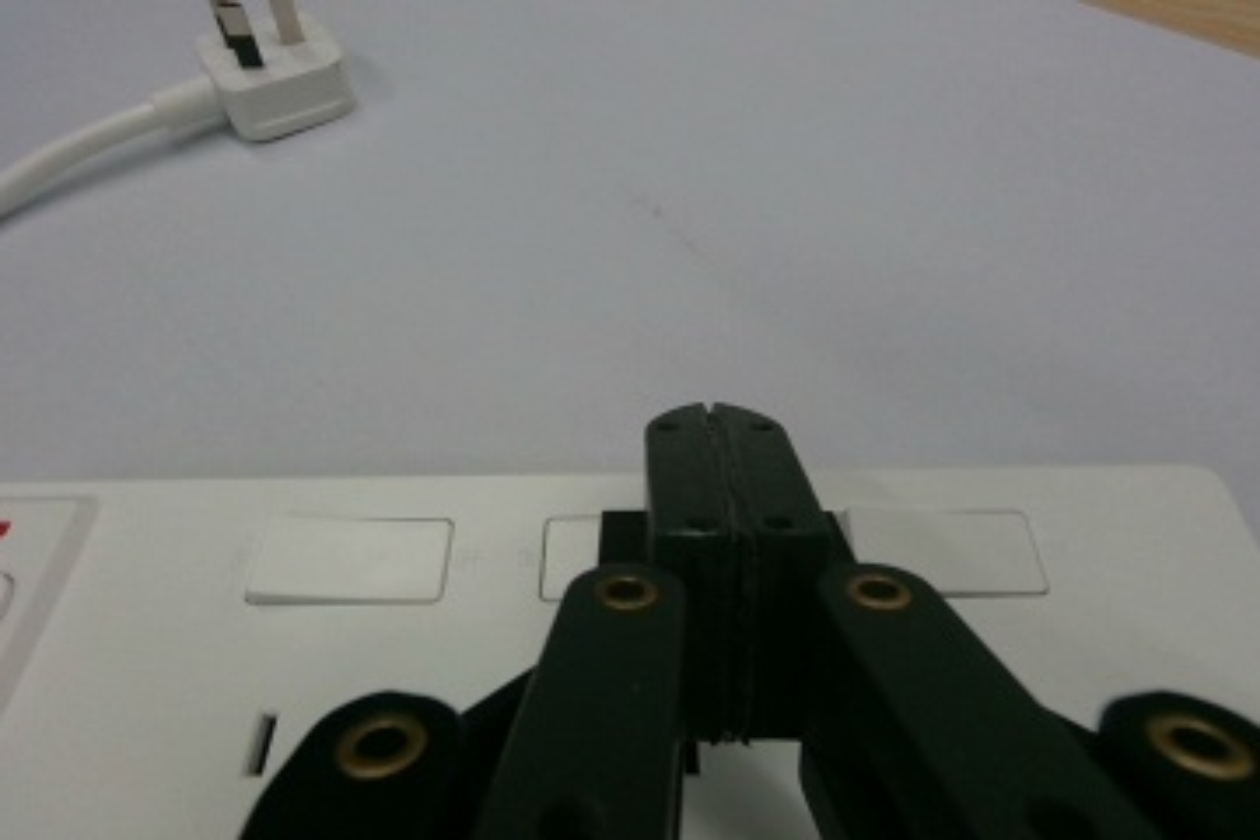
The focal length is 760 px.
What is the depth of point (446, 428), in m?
0.158
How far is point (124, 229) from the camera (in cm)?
19.9
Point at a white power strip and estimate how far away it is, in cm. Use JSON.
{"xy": [166, 617], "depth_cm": 10.9}
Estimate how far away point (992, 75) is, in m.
0.232
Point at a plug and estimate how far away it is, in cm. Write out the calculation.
Pixel: (274, 61)
Edges: (214, 80), (331, 41)
Apparent size = sqrt((331 - 214)^2 + (80 - 41)^2) = 123 px
Real size ≈ 3.4 cm
Distance from the camera = focal length * real size / apparent size = 760 * 3.4 / 123 = 21.0 cm
